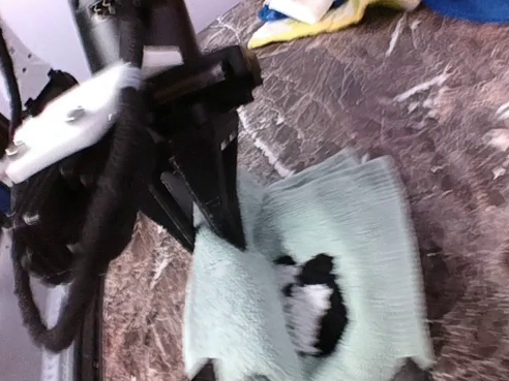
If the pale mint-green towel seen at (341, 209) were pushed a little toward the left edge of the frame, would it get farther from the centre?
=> no
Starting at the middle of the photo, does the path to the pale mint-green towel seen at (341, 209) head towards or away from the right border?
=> towards
